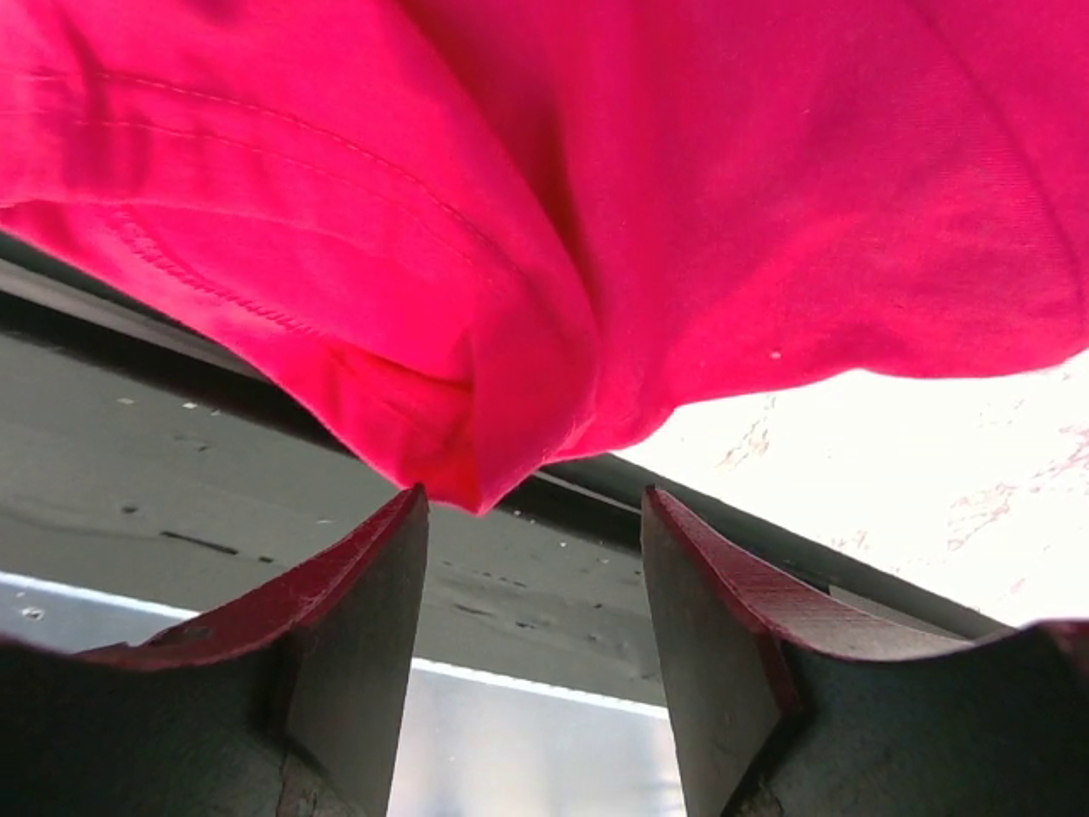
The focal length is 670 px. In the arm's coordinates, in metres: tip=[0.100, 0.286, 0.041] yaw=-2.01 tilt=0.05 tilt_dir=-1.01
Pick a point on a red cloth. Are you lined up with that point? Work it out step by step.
Red cloth: pixel (504, 230)
Spot straight below the gripper: (531, 474)
Offset right in the image ≈ -0.004 m
Offset up in the image ≈ 0.053 m
Image right, in the arm's axes = (cos(yaw), sin(yaw)) = (cos(-2.01), sin(-2.01)) = (-0.425, -0.905)
Image up, in the arm's axes = (-sin(yaw), cos(yaw)) = (0.905, -0.425)
Move = offset right × image right + offset up × image up = -0.004 × (-0.425, -0.905) + 0.053 × (0.905, -0.425) = (0.050, -0.019) m
Goal = tip + move = (0.100, 0.286) + (0.050, -0.019) = (0.150, 0.267) m
Length of the move = √(0.050² + (-0.019)²) = 0.053 m
Lined up (within 0.02 m)? 0.053 ≥ 0.02, so no
